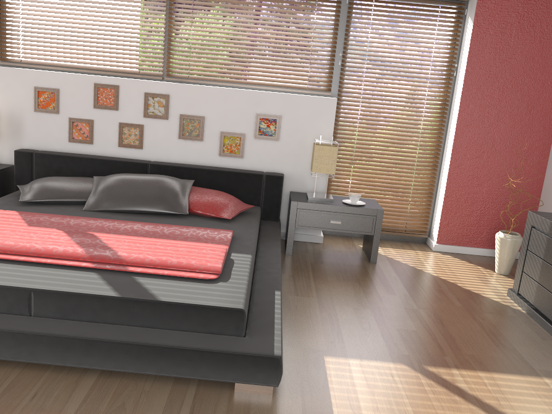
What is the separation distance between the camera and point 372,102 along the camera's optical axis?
15.3 ft

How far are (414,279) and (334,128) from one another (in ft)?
4.93

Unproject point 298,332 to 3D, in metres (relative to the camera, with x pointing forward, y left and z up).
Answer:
(2.88, -0.12, -0.66)

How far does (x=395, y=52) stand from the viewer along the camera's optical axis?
4.59 m

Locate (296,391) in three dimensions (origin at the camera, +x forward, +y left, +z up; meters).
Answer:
(2.31, -0.09, -0.78)

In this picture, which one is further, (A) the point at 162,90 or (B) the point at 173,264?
(A) the point at 162,90

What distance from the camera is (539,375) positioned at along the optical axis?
2686mm

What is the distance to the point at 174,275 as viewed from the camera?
259 centimetres

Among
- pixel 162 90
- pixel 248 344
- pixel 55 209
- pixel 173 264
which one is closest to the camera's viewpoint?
pixel 248 344

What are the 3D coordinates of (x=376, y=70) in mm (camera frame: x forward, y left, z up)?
(4671, -851, 1158)

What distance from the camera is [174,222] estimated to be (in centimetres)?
363

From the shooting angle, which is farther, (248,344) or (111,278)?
(111,278)

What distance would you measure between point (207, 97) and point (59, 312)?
2485 millimetres

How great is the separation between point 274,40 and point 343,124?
91 centimetres

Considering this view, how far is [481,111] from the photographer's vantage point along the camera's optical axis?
451 centimetres

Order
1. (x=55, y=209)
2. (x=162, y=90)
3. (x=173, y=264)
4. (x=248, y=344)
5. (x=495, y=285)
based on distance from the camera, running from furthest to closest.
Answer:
(x=162, y=90)
(x=495, y=285)
(x=55, y=209)
(x=173, y=264)
(x=248, y=344)

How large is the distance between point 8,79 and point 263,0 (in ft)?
7.09

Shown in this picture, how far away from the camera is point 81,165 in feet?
14.2

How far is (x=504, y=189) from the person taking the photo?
4.64 m

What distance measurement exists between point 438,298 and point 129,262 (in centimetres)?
204

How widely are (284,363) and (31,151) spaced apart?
293 cm

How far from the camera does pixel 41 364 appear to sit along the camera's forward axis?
231 centimetres
